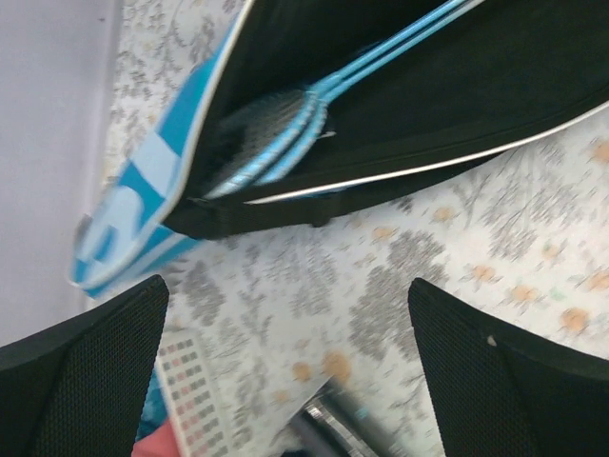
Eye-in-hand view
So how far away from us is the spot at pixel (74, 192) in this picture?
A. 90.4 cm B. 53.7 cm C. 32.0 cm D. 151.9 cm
B
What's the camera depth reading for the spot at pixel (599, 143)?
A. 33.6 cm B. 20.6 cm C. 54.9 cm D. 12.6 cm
A
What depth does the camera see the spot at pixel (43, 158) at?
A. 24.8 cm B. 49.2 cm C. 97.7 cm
B
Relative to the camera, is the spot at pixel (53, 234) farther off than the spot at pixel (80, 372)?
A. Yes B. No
A
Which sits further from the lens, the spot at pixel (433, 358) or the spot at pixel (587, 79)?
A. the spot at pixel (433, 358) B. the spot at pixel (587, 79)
B
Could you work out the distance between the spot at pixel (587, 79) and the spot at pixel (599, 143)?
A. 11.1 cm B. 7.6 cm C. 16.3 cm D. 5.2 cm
D
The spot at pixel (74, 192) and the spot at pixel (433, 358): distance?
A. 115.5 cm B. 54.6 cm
B
